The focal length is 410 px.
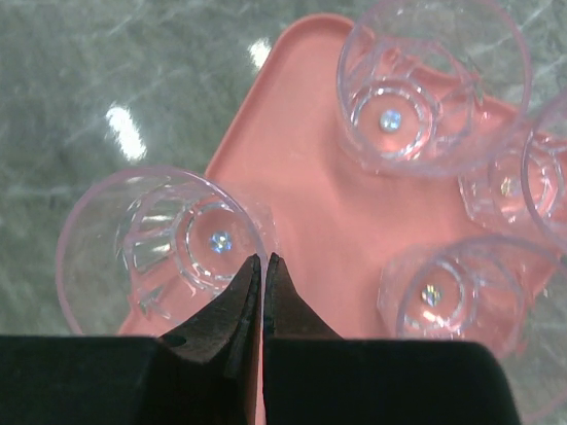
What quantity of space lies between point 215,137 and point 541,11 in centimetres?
23.0

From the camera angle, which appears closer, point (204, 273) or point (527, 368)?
point (204, 273)

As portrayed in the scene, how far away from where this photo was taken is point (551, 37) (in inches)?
10.45

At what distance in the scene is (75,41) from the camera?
0.896ft

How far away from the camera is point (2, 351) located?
0.108 feet

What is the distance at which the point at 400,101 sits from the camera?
0.26 metres

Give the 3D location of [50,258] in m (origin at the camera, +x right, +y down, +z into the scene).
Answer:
(-0.159, 0.032, 0.273)

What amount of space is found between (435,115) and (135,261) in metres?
0.21

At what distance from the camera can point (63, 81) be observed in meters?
0.27

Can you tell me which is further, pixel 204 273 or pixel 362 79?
pixel 362 79

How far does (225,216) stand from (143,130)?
92 millimetres

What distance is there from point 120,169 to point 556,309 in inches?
11.97

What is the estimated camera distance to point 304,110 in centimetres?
26.6

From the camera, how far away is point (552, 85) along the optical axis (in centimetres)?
26.5

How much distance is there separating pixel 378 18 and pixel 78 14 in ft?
0.66

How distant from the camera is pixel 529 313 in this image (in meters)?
0.27

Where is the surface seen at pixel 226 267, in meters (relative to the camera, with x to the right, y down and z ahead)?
(-0.034, 0.033, 0.243)

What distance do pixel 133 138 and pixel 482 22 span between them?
0.24m

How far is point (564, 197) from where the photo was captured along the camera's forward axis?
25.5cm

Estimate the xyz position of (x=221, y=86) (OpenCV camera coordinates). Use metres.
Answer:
(-0.041, -0.084, 0.270)
